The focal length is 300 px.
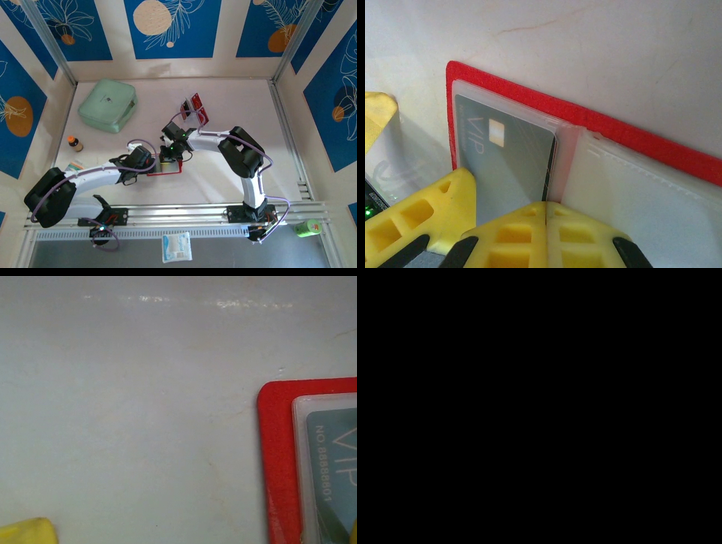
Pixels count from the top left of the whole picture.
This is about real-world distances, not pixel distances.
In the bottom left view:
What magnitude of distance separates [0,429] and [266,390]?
3.55 inches

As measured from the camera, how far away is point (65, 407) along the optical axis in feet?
0.331

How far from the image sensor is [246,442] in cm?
10.0

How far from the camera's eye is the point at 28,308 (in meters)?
0.105

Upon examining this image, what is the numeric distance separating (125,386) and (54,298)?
3.9 centimetres

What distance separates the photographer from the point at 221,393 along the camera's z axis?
0.102 m

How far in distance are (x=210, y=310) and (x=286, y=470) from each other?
6.2 cm

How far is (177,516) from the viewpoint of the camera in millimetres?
97

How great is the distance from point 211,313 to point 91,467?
67 mm

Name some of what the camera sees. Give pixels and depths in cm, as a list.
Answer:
- table [122,408]: 10.1 cm

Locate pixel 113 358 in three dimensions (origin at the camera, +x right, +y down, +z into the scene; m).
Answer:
(-0.022, -0.017, 0.103)

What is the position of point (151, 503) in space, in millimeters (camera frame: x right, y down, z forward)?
(-9, 31, 98)

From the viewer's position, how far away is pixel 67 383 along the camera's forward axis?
10.2 centimetres

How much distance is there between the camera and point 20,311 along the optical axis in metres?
0.105

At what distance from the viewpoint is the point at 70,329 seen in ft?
0.342
